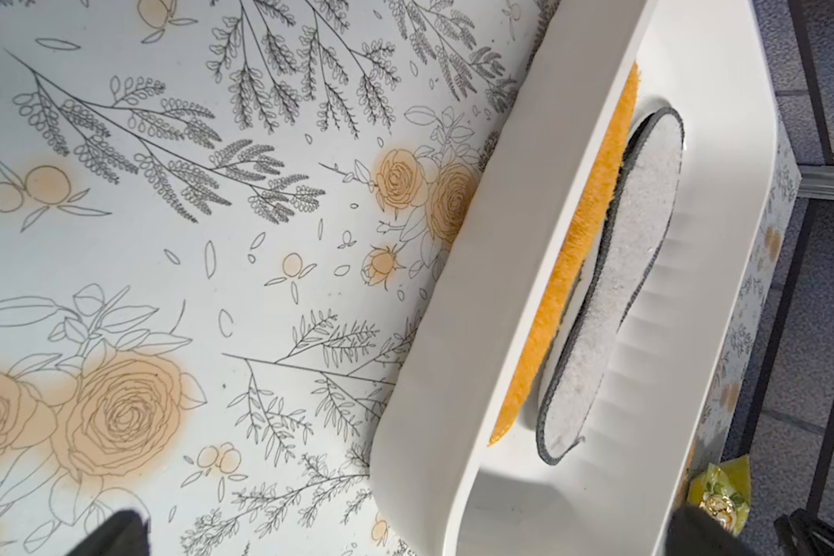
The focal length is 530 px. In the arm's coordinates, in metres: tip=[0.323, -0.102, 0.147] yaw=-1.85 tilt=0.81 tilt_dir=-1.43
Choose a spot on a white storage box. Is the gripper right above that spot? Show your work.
White storage box: pixel (537, 540)
Spot straight below the gripper: (147, 339)
Offset right in the picture ≈ 0.218 m
Offset up in the picture ≈ -0.176 m
Picture right, in the arm's axes = (cos(yaw), sin(yaw)) = (cos(-1.85), sin(-1.85)) = (-0.276, -0.961)
Picture up, in the arm's axes = (-sin(yaw), cos(yaw)) = (0.961, -0.276)
Move = offset right × picture right + offset up × picture up = 0.218 × (-0.276, -0.961) + (-0.176) × (0.961, -0.276) = (-0.229, -0.161) m
Goal = tip + move = (0.323, -0.102) + (-0.229, -0.161) = (0.094, -0.263) m
Distance to move = √((-0.229)² + (-0.161)²) = 0.280 m
Lined up (within 0.02 m)? 0.280 ≥ 0.02, so no
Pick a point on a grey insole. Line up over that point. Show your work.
Grey insole: pixel (637, 220)
Spot straight below the gripper: (147, 339)
Offset right in the picture ≈ 0.320 m
Offset up in the picture ≈ 0.009 m
Picture right, in the arm's axes = (cos(yaw), sin(yaw)) = (cos(-1.85), sin(-1.85)) = (-0.276, -0.961)
Picture up, in the arm's axes = (-sin(yaw), cos(yaw)) = (0.961, -0.276)
Move = offset right × picture right + offset up × picture up = 0.320 × (-0.276, -0.961) + 0.009 × (0.961, -0.276) = (-0.080, -0.310) m
Goal = tip + move = (0.323, -0.102) + (-0.080, -0.310) = (0.243, -0.412) m
Distance to move = √((-0.080)² + (-0.310)²) = 0.320 m
Lined up already (within 0.02 m)? 0.320 ≥ 0.02, so no
